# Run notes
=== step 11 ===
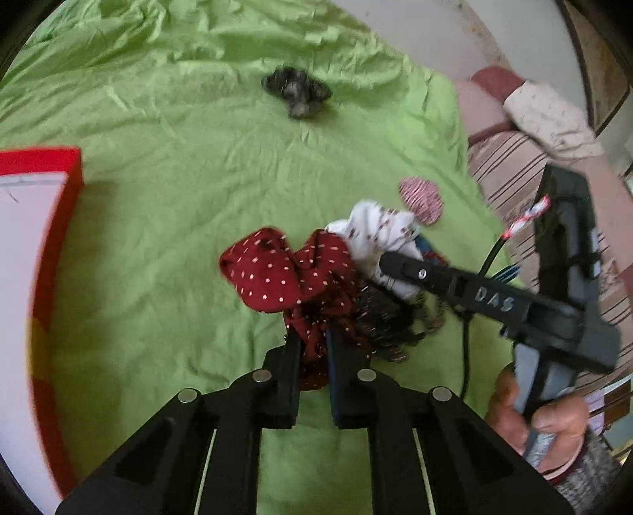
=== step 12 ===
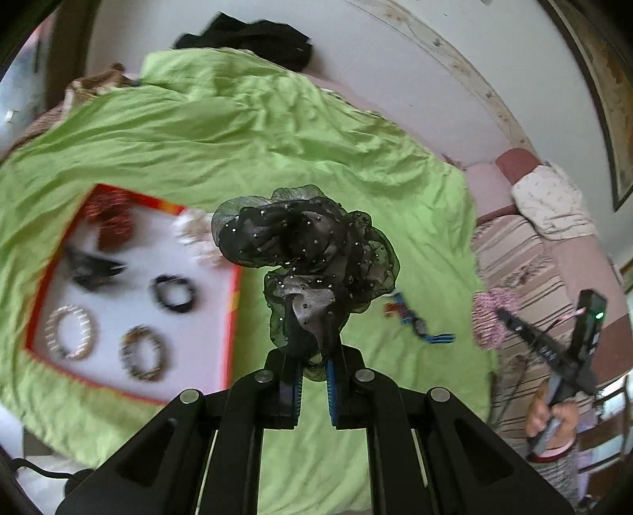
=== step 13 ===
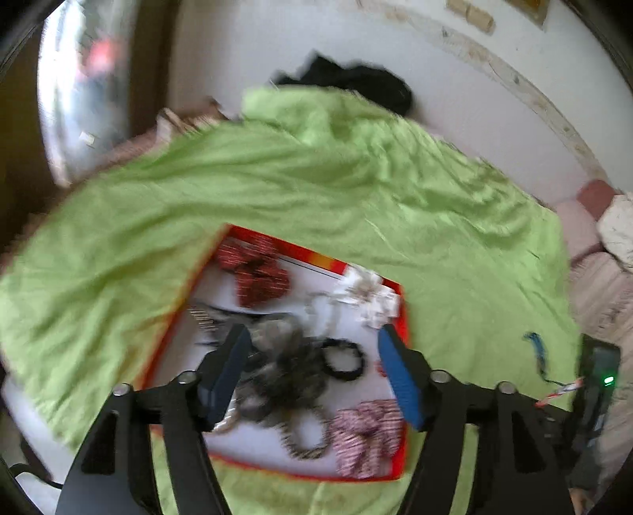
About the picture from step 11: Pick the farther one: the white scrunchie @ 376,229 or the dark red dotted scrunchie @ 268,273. The white scrunchie is the more distant one.
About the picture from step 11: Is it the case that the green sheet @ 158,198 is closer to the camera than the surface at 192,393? no
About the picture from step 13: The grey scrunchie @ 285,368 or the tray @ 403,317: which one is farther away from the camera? The tray.
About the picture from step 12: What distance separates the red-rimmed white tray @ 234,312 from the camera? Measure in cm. Its depth is about 28.1 cm.
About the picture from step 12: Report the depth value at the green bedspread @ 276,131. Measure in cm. The camera is 51.7 cm from the green bedspread @ 276,131.
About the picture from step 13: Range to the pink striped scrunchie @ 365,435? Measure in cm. The pink striped scrunchie @ 365,435 sits about 18.4 cm away.
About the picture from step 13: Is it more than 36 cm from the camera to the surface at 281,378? no
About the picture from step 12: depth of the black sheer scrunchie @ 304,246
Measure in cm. Around 8.4 cm.
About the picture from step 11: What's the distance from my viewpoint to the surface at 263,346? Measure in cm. The surface at 263,346 sits about 12.7 cm away.
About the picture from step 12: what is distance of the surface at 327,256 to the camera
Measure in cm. I'd say 8.6 cm.
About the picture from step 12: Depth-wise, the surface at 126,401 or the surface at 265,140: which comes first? The surface at 126,401 is the nearer one.
